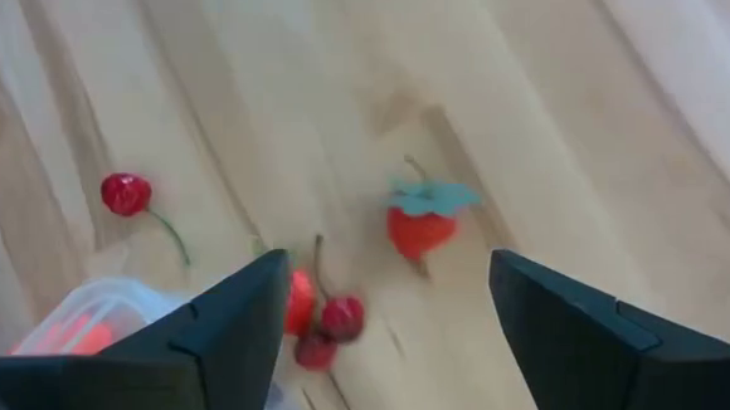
Quick check: how far is the surface at (x=446, y=159) from the surface at (x=32, y=125) (millimetres)?
253 mm
What is the direct line distance between the surface at (x=405, y=35) and the surface at (x=312, y=244) (millimetres)?
124 mm
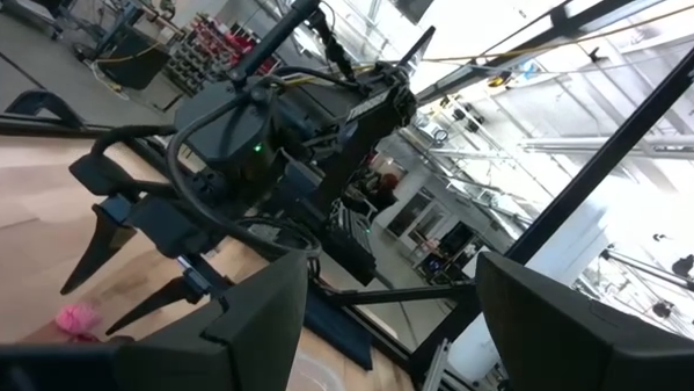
Quick check: how far is the surface at (x=52, y=158) from the surface at (x=75, y=232) (millimetres)?
121 mm
What is the direct line distance between the surface at (x=264, y=378) and the surface at (x=453, y=313) (millimetres)?
546 mm
